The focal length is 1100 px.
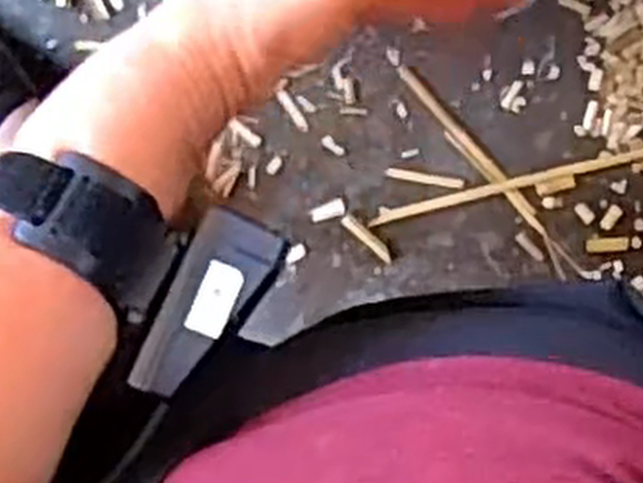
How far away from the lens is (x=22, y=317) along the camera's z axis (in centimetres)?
38.0

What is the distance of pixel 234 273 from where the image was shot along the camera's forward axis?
39.7cm

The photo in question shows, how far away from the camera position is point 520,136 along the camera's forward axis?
2.430 feet

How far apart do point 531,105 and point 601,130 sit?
51 mm

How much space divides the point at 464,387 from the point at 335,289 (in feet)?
1.368

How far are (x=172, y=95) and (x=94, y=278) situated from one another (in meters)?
0.068

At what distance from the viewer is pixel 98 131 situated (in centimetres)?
38.5

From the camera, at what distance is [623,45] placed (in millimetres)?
715

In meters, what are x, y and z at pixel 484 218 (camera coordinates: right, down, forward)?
(0.113, -0.015, 0.756)

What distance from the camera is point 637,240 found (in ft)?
2.379

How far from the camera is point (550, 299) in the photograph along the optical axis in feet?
1.444

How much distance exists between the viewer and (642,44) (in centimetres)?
71.0

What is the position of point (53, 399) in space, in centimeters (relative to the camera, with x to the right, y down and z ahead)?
(-8.8, 5.3, 39.5)

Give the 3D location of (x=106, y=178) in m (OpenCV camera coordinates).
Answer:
(-0.070, -0.022, 0.384)

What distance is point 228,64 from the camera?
1.320ft

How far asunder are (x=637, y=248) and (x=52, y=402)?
1.476 feet

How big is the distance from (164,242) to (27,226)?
0.049 m
